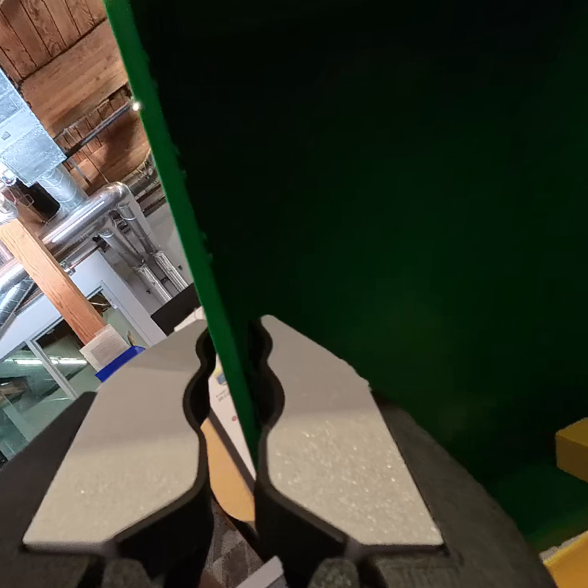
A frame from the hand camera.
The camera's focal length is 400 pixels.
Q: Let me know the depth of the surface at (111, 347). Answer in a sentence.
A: The camera is separated from the surface at (111, 347) by 163.0 cm.
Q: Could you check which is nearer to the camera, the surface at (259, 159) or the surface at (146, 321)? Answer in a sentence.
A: Between the surface at (259, 159) and the surface at (146, 321), the lens is nearest to the surface at (259, 159).
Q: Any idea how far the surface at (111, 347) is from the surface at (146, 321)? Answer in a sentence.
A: Measured in 3D, the distance from the surface at (111, 347) to the surface at (146, 321) is 245.2 cm.
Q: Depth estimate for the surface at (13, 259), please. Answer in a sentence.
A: The z-distance from the camera to the surface at (13, 259) is 282.3 cm.
